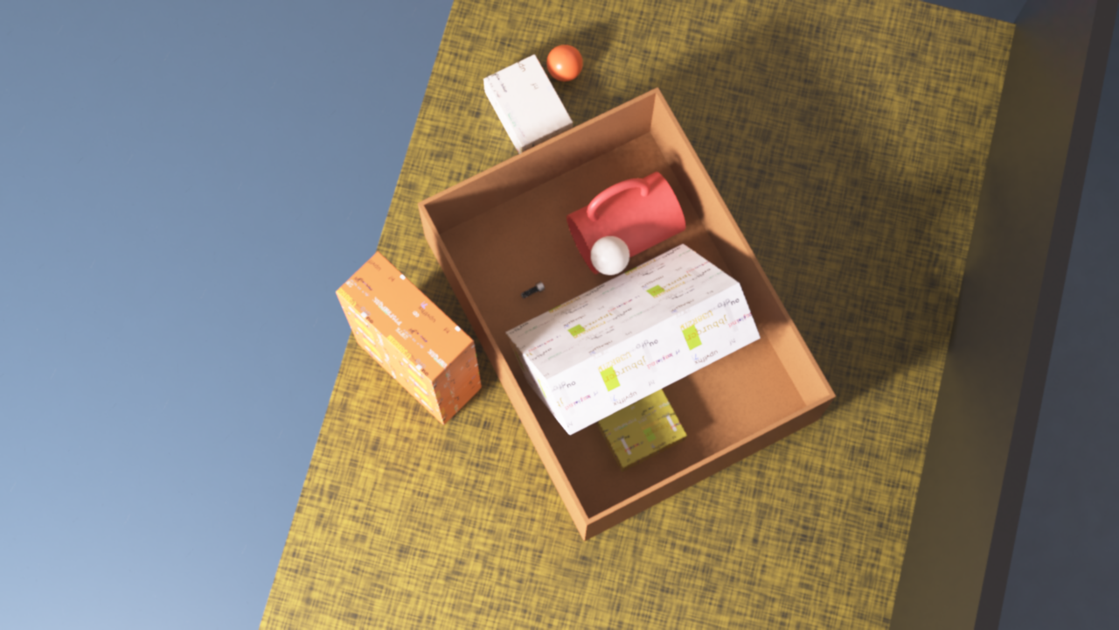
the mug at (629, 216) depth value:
1.9 meters.
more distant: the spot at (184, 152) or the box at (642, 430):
The spot at (184, 152).
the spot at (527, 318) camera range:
1.9 meters.
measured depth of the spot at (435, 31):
2.9 meters.
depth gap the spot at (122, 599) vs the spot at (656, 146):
0.6 meters.
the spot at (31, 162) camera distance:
2.8 meters.
